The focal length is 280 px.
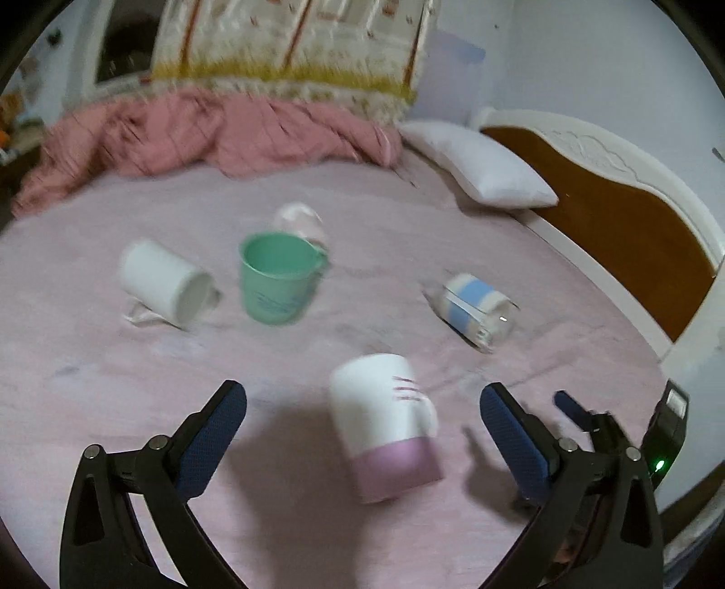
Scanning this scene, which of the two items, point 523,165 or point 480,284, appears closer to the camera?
point 480,284

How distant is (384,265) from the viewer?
48.4cm

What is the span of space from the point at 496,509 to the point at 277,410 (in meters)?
0.23

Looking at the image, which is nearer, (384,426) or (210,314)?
(384,426)

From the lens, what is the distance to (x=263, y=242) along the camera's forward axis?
12.84 inches

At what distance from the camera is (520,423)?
2.96 inches

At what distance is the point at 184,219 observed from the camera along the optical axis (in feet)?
1.54

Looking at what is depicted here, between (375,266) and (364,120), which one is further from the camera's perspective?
(364,120)

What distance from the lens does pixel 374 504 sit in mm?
185

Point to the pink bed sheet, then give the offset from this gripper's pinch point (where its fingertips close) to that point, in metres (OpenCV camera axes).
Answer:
(317, 521), offset (-0.034, 0.135, 0.035)

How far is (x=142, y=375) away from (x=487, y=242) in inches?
30.33

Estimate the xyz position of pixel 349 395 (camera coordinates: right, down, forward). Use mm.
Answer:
(-10, 70, 204)

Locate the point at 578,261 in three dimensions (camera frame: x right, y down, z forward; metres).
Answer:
(0.773, -0.146, 0.765)

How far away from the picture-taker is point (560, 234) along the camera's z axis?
2.716 ft

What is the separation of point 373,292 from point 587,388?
39.1 cm

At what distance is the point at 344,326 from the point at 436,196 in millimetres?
724

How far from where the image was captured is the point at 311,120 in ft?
2.83

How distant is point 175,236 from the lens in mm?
416
